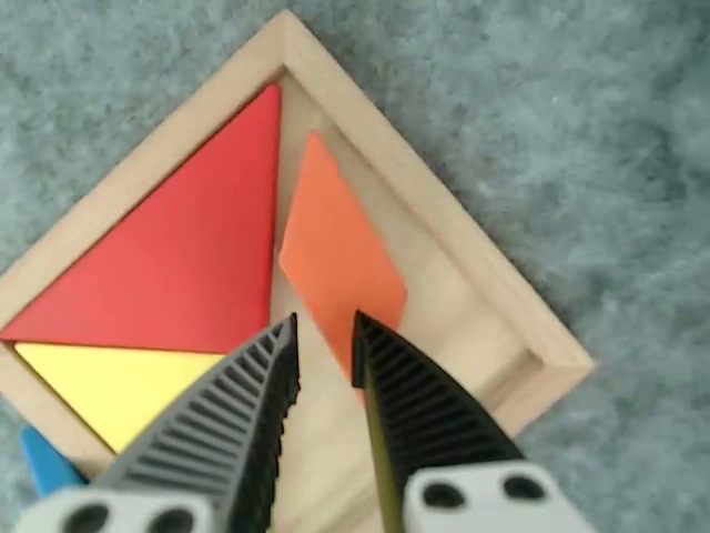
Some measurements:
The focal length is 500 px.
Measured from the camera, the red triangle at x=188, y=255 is 12.0 cm away.
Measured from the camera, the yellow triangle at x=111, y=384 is 12.5 cm away.
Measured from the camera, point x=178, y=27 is 12.0 cm away.
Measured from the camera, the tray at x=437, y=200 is 12.1 cm away.
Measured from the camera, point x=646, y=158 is 10.9 cm away.
